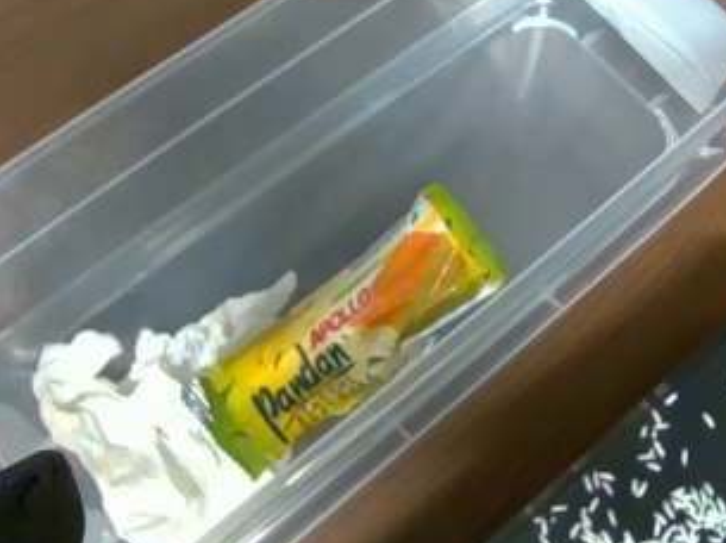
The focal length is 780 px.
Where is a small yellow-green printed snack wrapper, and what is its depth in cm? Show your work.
Position in the image: (317, 363)
Opposite edges: (218, 440), (476, 229)
Apparent span = √((476 - 218)² + (440 - 229)²) = 333 px
Actual span ≈ 13.1 cm
Depth = focal length · actual span / apparent span = 780 · 13.1 / 333 = 30.7 cm
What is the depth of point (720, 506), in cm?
30.3
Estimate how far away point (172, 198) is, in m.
0.32
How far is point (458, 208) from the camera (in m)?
0.33
